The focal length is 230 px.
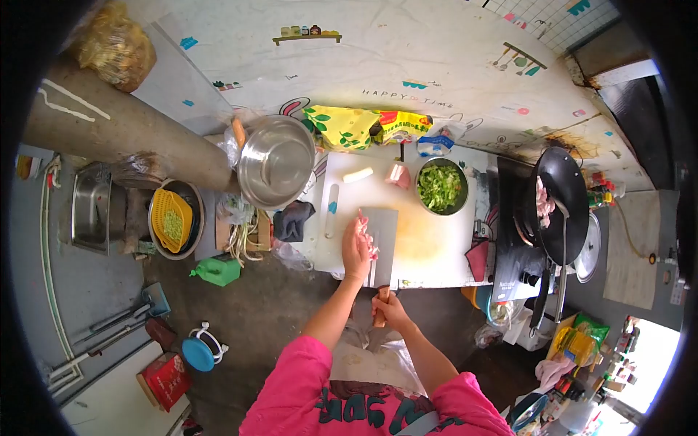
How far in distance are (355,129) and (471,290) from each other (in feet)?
3.537

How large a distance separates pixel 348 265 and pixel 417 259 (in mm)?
200

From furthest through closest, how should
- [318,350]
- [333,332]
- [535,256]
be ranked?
[535,256] > [333,332] > [318,350]

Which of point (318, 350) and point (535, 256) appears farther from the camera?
point (535, 256)

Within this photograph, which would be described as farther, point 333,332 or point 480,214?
point 480,214

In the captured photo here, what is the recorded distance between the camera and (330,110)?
39.4 centimetres

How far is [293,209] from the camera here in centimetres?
55.8

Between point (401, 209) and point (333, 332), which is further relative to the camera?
point (401, 209)

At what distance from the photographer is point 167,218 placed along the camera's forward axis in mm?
714

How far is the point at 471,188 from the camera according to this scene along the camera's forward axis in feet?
1.957

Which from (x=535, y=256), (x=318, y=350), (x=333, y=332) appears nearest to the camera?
(x=318, y=350)

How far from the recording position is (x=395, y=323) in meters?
0.513

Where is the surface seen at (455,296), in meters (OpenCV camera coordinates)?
(0.650, 0.417, 1.265)

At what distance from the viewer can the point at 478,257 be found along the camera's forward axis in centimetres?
57.9

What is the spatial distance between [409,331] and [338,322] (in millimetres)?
192

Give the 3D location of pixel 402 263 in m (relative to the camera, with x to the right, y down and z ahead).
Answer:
(0.135, 0.089, 0.593)

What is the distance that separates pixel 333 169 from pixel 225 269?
2.715 ft

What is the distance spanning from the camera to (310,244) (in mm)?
588

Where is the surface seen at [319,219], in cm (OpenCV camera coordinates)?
(-8.5, -2.8, 57.6)

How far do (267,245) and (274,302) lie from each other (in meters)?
0.425

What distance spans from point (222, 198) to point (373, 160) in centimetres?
85.2

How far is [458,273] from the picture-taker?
60.0 cm

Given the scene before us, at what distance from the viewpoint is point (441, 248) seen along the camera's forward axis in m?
0.585
